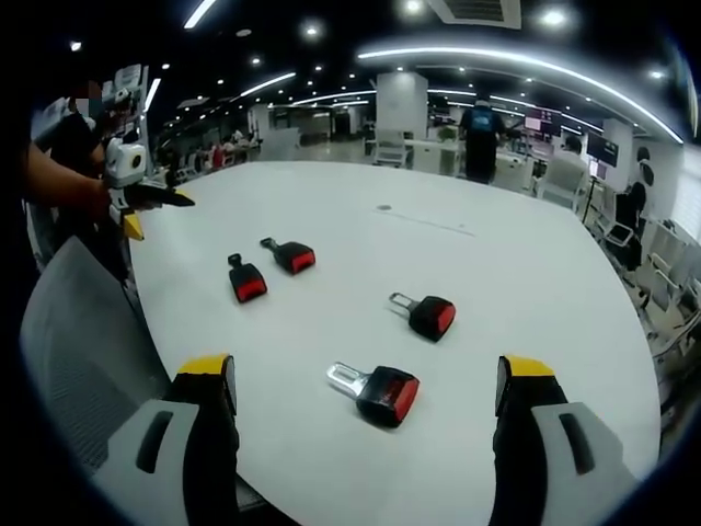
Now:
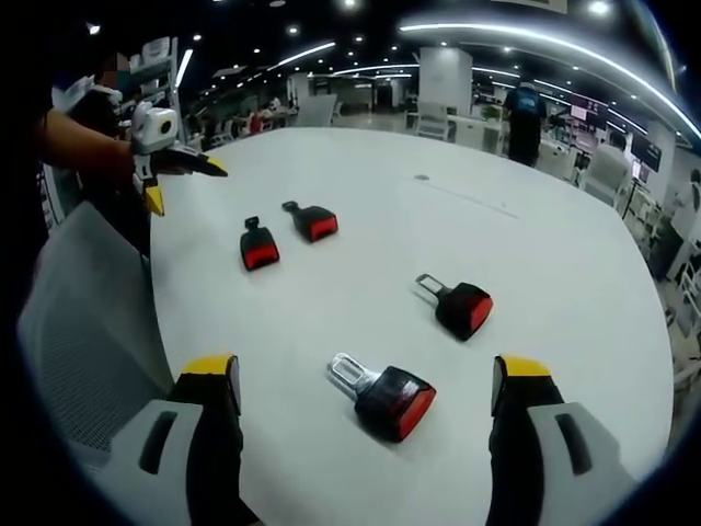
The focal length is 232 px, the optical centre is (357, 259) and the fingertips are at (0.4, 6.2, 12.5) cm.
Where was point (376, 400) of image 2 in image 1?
[372, 394]
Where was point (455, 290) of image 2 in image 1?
[422, 303]
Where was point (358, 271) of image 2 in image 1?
[338, 296]
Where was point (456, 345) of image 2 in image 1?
[428, 346]
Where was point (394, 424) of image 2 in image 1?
[391, 410]
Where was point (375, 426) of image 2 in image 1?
[373, 416]
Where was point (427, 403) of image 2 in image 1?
[414, 391]
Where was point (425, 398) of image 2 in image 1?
[411, 387]
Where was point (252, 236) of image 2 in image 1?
[239, 272]
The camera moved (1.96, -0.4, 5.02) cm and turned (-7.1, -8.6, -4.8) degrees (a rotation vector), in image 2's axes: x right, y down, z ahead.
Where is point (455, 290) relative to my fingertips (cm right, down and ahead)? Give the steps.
In image 1: (422, 303)
Lens distortion: small
Without the rotation = (422, 303) rotated by (7.1, 8.6, 4.8) degrees = (457, 282)
Shift in y = 282 - 290 = -8 px, too small to triangulate
Depth by eye ≈ 23.5 cm
Right of the camera ≈ 10.6 cm
Down from the camera ≈ 3.4 cm
Offset = (right, down, depth) - fingertips = (10.6, 3.4, 23.5) - (0.4, 6.2, 12.5) = (10.2, -2.8, 11.0) cm
If I closed now, would that point be between the fingertips? no
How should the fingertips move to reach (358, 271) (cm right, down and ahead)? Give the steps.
In image 1: (338, 296)
Lens distortion: small
Without the rotation = (338, 296) rotated by (7.1, 8.6, 4.8) degrees = (371, 267)
Shift in x = 371 - 358 = 13 px
Pixels from centre = 371 - 357 = 14 px
Depth = (focal length × move right - pixels from centre × move ahead) / shift = (232 × 1.96 - 14 × 5.02) / 13 = (454.72 - 70.28) / 13 = 384.44 / 13 = 29.6 cm
Right of the camera = (x - centre x) × depth / focal length = (358 - 357) × 29.6 / 232 = 0.1 cm
Down from the camera = (y - centre y) × depth / focal length = (271 - 259) × 29.6 / 232 = 1.5 cm
Offset = (right, down, depth) - fingertips = (0.1, 1.5, 29.6) - (0.4, 6.2, 12.5) = (-0.3, -4.7, 17.1) cm
If I closed now, would that point be between the fingertips? no
